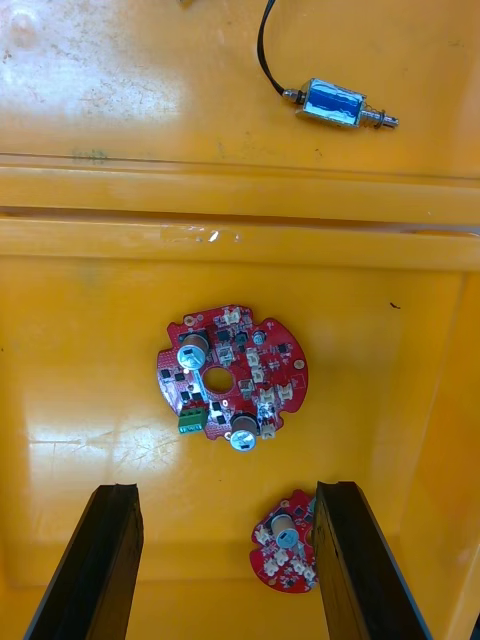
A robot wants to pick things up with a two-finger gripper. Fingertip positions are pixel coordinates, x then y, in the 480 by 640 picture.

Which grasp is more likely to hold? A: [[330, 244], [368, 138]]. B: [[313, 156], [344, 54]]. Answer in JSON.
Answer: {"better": "B", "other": "misses"}

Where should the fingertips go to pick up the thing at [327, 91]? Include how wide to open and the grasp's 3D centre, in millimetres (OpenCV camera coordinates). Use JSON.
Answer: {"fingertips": [[327, 148], [352, 70]], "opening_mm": 38, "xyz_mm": [55, -102, 199]}

